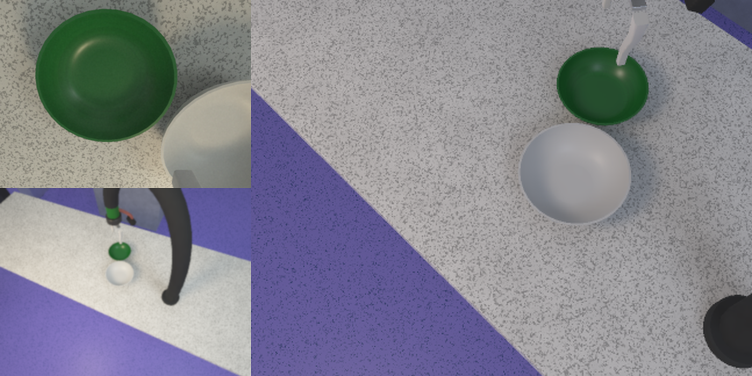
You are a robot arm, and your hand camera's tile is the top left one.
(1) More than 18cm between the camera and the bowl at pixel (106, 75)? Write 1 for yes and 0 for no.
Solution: 1
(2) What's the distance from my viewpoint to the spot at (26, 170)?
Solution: About 28.0cm.
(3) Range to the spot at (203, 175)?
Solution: About 27.0cm.
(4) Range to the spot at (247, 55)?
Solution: About 22.9cm.
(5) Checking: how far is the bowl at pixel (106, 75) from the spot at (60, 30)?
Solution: About 7.2cm.
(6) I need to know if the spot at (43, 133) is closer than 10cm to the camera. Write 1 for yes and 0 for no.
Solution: 0
